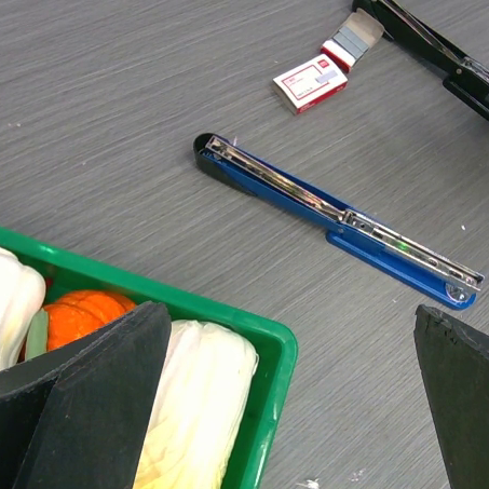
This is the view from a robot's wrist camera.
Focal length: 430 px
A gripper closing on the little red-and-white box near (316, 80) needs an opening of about 0.043 m.
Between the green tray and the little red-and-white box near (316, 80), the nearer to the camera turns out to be the green tray.
